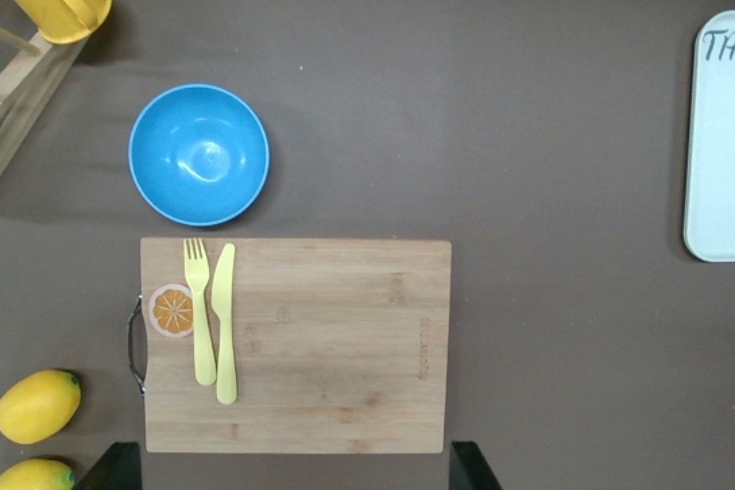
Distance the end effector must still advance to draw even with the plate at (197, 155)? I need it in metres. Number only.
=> 0.389
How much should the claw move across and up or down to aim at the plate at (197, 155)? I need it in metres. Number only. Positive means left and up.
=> (0.127, 0.132)
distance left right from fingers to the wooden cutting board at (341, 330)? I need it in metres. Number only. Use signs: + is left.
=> -0.023
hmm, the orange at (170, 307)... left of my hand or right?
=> left
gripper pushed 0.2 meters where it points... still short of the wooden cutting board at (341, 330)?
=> yes
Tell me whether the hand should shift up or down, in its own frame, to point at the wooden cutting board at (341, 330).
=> down
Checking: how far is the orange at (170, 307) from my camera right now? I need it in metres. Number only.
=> 0.553
